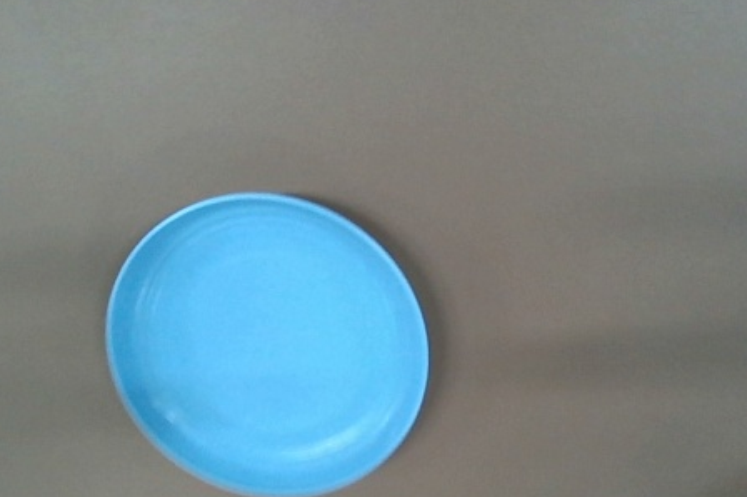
Question: Could a parallel gripper set to 0.1 metres close around the blue plate? True or false?
Answer: False

